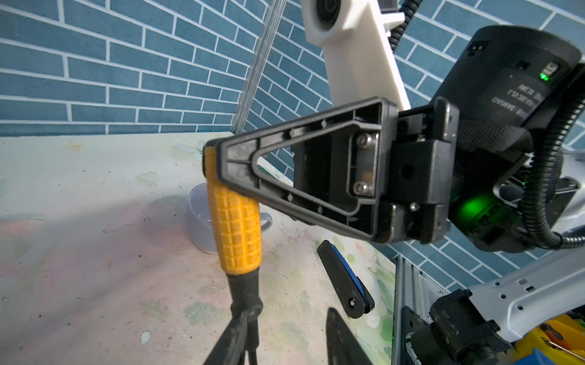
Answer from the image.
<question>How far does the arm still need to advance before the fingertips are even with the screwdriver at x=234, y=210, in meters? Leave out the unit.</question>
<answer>0.007</answer>
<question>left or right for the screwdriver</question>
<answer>left</answer>
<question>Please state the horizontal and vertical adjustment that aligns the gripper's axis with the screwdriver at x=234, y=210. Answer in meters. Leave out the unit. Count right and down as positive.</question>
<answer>(-0.019, -0.047)</answer>
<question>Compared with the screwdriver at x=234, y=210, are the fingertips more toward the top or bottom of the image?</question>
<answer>bottom</answer>
